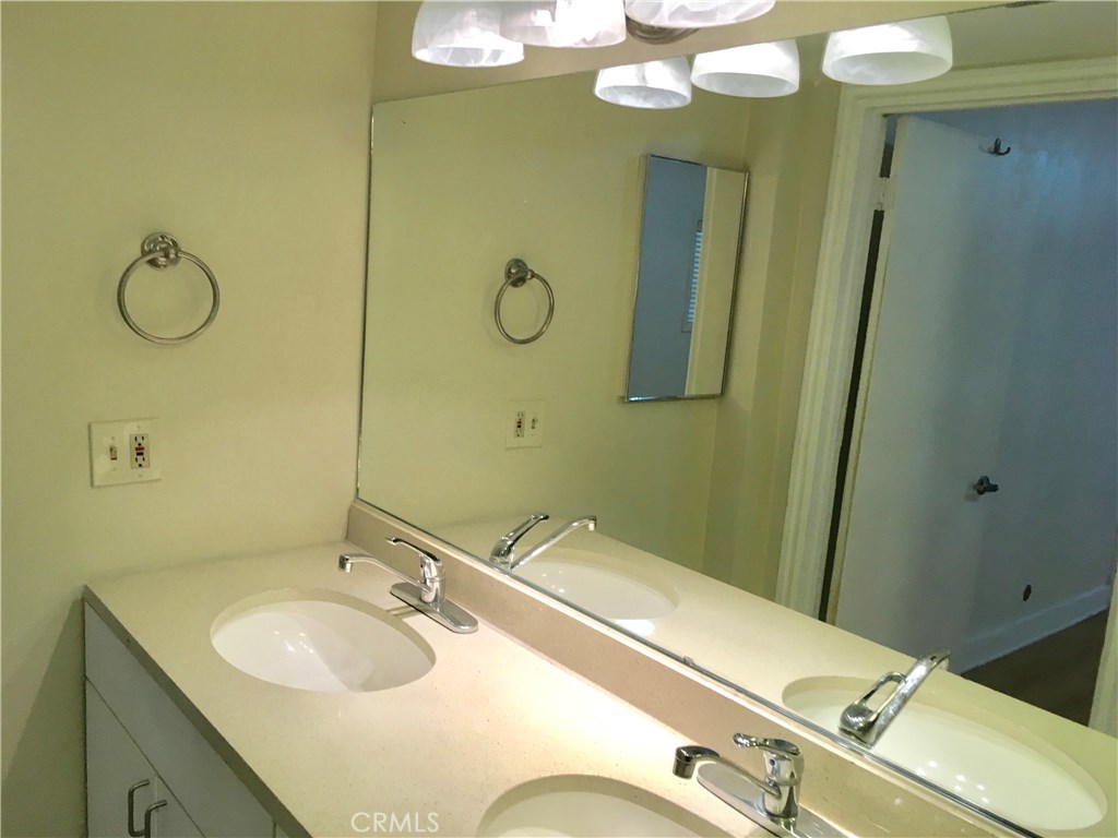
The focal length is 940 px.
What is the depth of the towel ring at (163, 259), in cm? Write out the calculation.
Opposite edges: (127, 264), (207, 329)
Physical size ≈ 19.1 cm
Apparent size = √((207 - 127)² + (329 - 264)²) = 103 px
Depth = focal length × physical size / apparent size = 940 × 19.1 / 103 = 174.3 cm
